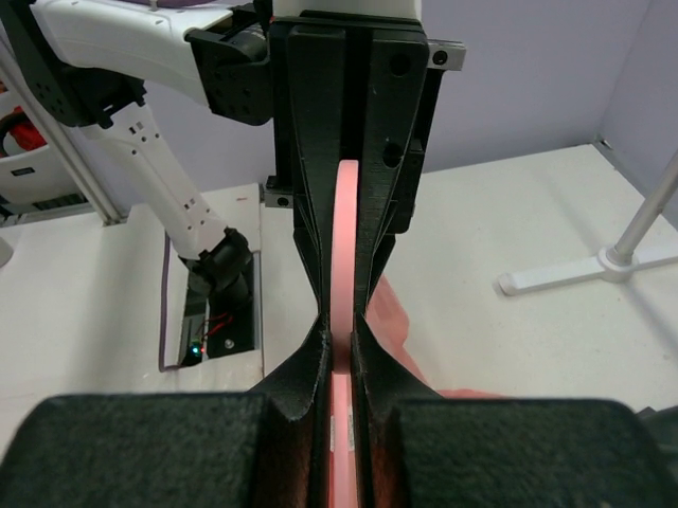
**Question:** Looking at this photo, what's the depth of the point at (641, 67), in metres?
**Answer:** 0.754

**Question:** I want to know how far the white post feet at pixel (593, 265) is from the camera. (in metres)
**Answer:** 0.634

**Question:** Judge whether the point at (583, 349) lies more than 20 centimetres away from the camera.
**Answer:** Yes.

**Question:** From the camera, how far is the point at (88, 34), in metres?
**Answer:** 0.333

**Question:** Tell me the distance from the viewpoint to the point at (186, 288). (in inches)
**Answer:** 27.7

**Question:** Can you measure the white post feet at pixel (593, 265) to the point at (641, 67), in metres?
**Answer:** 0.413

